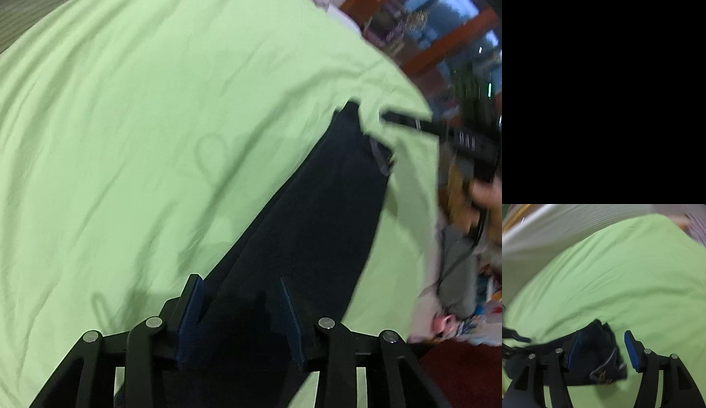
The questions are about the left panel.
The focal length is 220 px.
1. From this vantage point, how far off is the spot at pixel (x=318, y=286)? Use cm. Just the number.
18.6
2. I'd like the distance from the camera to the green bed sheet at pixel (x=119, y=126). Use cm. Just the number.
15.6
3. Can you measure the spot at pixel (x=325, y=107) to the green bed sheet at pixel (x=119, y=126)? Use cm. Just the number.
23.6
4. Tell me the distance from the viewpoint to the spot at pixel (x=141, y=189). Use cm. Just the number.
15.6
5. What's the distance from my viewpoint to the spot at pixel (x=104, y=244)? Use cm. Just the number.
13.6
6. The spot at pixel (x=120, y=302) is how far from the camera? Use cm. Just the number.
13.2
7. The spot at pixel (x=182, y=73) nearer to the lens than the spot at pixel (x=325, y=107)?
Yes
